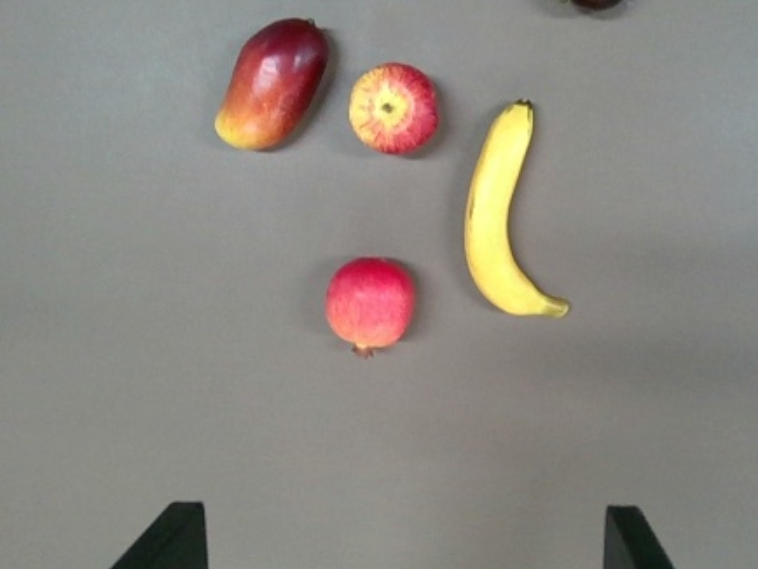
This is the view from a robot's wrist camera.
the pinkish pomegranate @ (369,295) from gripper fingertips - 0.41 meters.
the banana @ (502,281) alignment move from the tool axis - Right: 0.06 meters, up: 0.03 meters.
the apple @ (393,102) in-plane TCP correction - Left: 0.03 meters, up: 0.17 meters.
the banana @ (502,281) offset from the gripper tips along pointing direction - 0.43 meters.
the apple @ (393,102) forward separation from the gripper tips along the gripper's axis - 0.39 meters.
